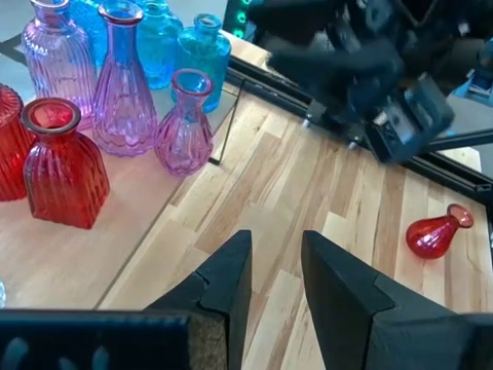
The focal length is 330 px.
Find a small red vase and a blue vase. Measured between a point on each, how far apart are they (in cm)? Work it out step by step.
Small red vase: pixel (429, 232), depth ~ 53.9 cm
Blue vase: pixel (203, 45), depth ~ 36.6 cm
Difference across the image ~ 41.3 cm
Depth difference = 53.9 - 36.6 = 17.3 cm
Total distance = sqrt(difference across the image**2 + depth difference**2) = sqrt(41.3**2 + 17.3**2) = 44.8 cm
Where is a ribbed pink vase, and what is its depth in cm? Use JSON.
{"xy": [183, 140], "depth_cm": 33.5}
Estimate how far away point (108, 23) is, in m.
0.260
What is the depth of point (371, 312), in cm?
6.1
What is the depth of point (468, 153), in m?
0.778
